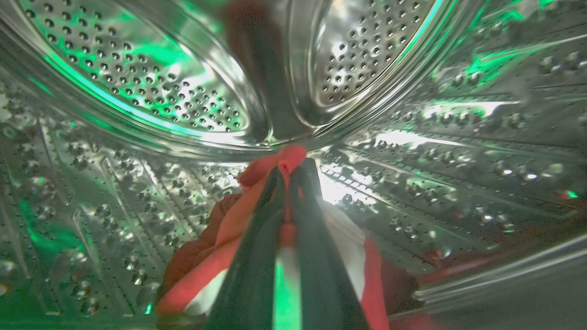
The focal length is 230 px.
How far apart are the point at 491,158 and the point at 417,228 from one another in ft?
0.264

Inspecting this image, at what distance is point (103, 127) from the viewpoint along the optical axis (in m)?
0.231

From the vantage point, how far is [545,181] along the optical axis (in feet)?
0.459

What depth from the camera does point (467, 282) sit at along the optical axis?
5.63 inches

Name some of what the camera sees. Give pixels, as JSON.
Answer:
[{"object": "red garment", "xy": [216, 247]}, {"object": "perforated steel drum", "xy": [137, 78]}]

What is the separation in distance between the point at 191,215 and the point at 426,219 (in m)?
0.221

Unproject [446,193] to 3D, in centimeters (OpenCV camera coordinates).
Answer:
(13.0, 3.0, 19.0)

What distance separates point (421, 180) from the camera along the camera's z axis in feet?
0.685

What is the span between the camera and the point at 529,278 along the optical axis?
11.7cm

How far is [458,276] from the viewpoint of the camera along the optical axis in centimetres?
15.0

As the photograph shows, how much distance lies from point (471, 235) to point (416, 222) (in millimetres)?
43

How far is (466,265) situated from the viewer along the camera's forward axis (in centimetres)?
15.1

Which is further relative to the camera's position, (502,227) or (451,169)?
(451,169)

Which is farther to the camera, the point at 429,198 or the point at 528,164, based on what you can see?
the point at 429,198

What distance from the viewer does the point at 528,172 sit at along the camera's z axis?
0.151 metres

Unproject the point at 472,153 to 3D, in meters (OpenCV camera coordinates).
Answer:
(0.148, -0.004, 0.184)

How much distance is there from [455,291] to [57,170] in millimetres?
321

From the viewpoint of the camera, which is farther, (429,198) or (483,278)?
(429,198)
